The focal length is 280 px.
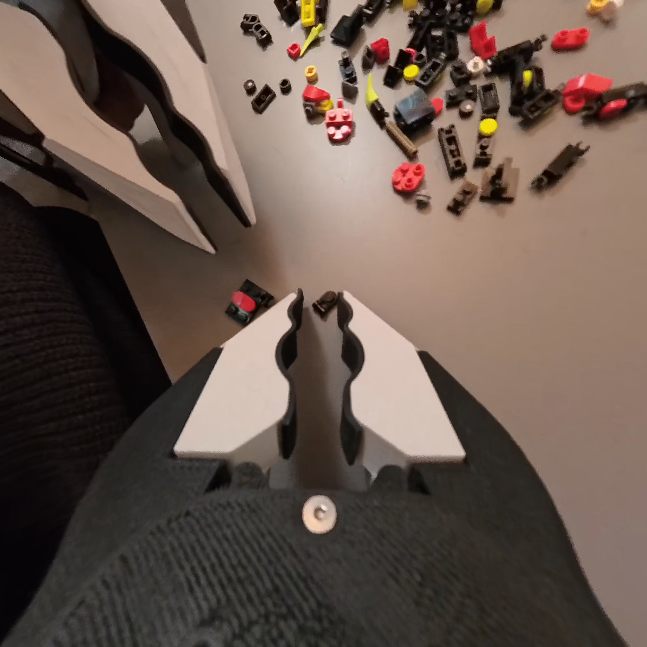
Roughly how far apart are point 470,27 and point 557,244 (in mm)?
136

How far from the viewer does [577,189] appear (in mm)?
139

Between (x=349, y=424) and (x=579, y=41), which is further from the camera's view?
(x=579, y=41)

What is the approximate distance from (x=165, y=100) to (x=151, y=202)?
0.131 ft

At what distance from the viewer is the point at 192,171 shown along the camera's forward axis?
0.627 ft

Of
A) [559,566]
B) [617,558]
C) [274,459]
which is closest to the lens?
[559,566]

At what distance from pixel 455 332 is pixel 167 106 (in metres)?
0.160

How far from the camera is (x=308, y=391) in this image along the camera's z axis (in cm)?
15.4

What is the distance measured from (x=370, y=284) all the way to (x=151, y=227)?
0.154 metres

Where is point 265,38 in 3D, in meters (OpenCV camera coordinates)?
(-0.039, -0.192, 0.187)

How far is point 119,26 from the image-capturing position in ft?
0.329

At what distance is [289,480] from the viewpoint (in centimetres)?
15.0

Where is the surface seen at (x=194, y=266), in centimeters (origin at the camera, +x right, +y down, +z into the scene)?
(-8.3, -3.7, 18.0)

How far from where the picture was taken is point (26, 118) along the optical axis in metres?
0.091

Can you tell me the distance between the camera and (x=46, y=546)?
0.400 feet

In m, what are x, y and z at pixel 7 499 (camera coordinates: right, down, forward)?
(-0.129, 0.072, 0.116)

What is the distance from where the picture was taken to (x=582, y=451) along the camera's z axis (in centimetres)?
12.5

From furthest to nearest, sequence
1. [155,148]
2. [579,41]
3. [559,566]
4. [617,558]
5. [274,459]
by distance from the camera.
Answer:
1. [155,148]
2. [579,41]
3. [617,558]
4. [274,459]
5. [559,566]

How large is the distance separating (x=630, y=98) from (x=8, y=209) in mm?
329

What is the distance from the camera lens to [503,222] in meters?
0.145

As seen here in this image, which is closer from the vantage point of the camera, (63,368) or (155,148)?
(63,368)

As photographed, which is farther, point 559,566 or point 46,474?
point 46,474

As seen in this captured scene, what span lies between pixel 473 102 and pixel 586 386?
0.507ft
